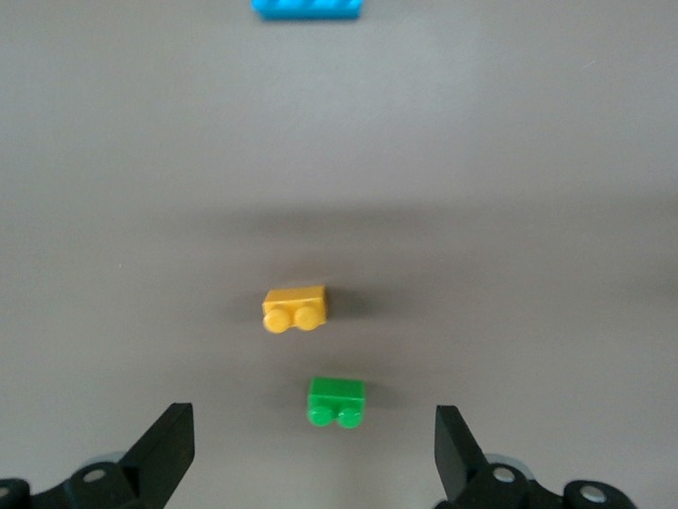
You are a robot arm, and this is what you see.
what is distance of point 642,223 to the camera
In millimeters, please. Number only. 443
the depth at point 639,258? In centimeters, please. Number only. 45.5
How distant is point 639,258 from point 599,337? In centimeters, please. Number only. 10.3
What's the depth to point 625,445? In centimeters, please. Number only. 53.1
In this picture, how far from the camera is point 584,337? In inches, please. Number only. 19.1
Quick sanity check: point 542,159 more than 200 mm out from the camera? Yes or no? yes
